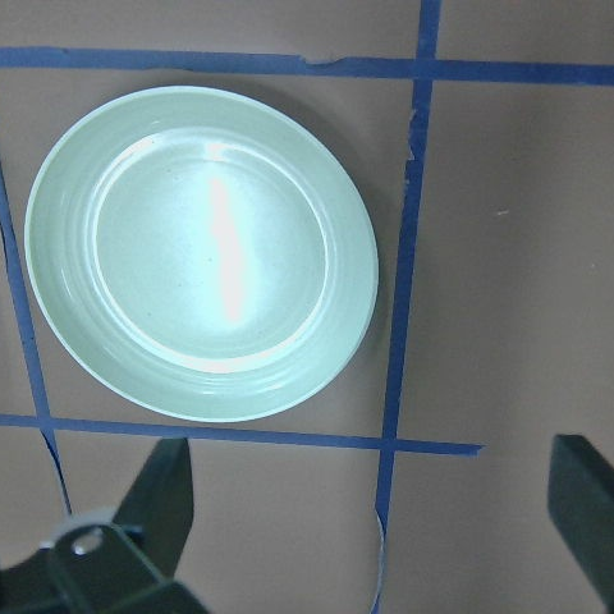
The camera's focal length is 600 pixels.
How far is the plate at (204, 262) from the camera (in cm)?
32.3
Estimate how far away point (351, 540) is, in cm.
44.2
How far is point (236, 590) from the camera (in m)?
0.473
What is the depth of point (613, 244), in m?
0.335
